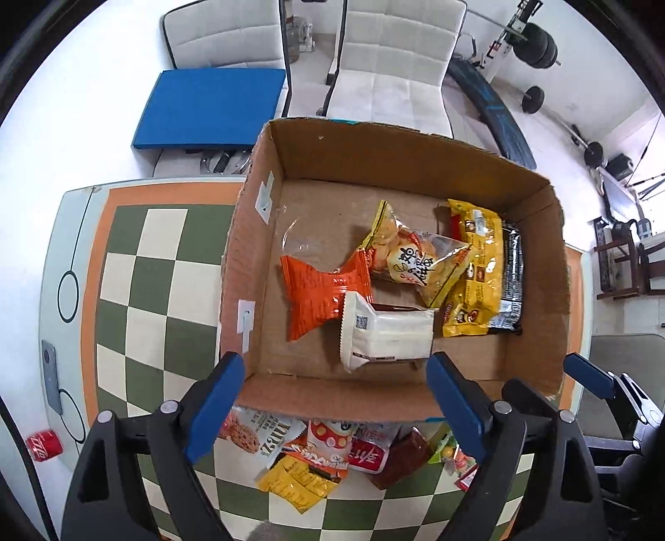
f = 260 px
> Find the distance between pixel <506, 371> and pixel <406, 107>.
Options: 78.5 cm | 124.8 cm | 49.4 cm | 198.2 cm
78.5 cm
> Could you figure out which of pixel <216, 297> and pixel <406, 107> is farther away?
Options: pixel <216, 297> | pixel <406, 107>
pixel <406, 107>
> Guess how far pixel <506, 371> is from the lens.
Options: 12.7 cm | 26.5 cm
26.5 cm
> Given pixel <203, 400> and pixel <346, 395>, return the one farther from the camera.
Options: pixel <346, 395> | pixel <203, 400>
pixel <346, 395>
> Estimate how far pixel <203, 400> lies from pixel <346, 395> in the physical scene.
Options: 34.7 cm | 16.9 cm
16.9 cm
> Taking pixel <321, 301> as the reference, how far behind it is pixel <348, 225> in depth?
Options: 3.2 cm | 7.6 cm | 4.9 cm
4.9 cm
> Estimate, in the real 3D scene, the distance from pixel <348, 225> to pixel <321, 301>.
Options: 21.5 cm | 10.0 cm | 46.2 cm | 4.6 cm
10.0 cm
